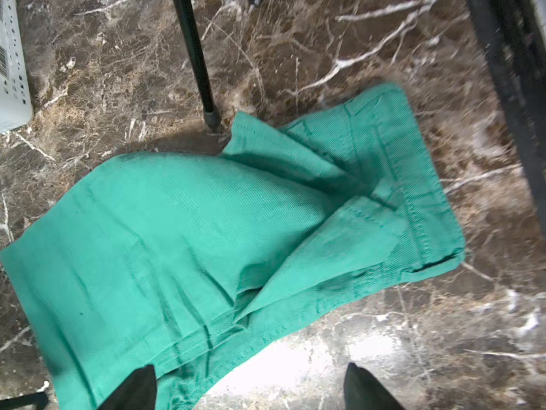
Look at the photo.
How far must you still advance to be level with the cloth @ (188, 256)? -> It's 19.1 cm.
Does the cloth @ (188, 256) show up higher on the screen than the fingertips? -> Yes.
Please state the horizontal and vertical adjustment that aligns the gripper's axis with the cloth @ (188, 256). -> Move 6.7 cm left and 7.7 cm down.
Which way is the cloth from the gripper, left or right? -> Left, judging by the image.
